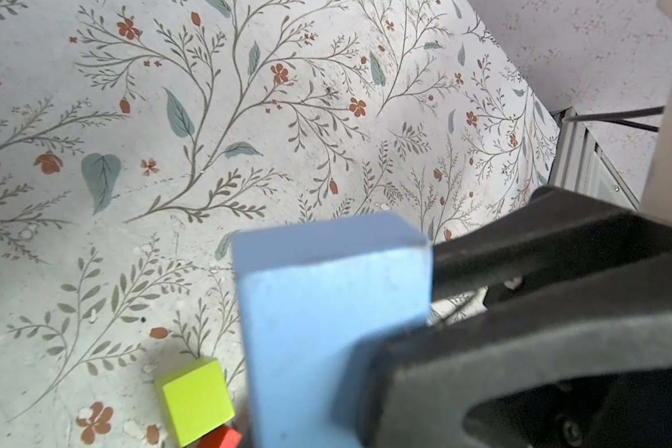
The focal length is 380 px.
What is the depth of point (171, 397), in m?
0.187
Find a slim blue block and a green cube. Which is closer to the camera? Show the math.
Slim blue block: at (335, 281), depth ≈ 5.7 cm
Green cube: at (194, 393), depth ≈ 19.2 cm
Compare the depths: 5.7 < 19.2
Answer: slim blue block
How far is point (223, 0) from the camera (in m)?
0.281
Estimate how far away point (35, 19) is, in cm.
21.3
